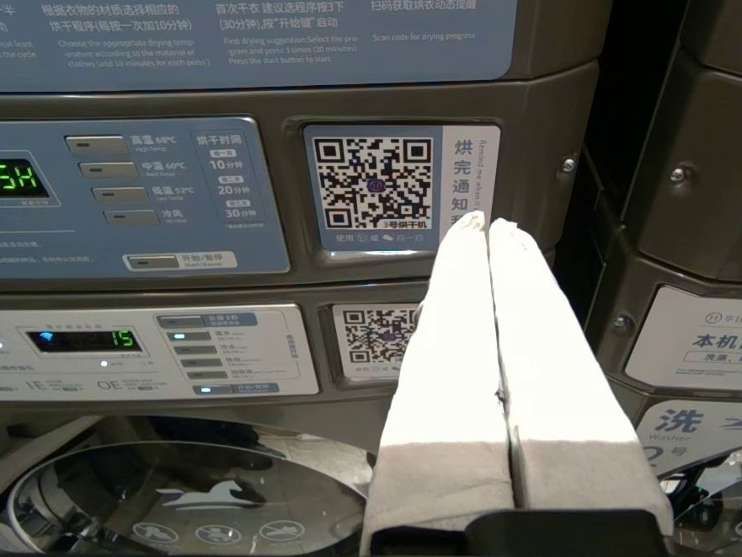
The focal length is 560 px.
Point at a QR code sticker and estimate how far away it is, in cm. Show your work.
Location: (373, 170)
Edge pixels: (318, 183), (432, 183)
Size in pixels = 432 - 318 = 114 px
Physical size ≈ 6.2 cm
Distance = focal length * physical size / size in pixels = 560 * 6.2 / 114 = 30.5 cm
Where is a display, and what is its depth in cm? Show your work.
Location: (115, 340)
Edge pixels: (32, 342), (136, 340)
Size in pixels = sqrt((136 - 32)^2 + (342 - 340)^2) = 104 px
Physical size ≈ 7.1 cm
Distance = focal length * physical size / size in pixels = 560 * 7.1 / 104 = 38.2 cm
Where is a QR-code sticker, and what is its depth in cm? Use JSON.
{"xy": [373, 326], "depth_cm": 38.5}
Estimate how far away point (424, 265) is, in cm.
34.4
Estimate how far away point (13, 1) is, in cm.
22.2
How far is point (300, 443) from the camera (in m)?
0.531
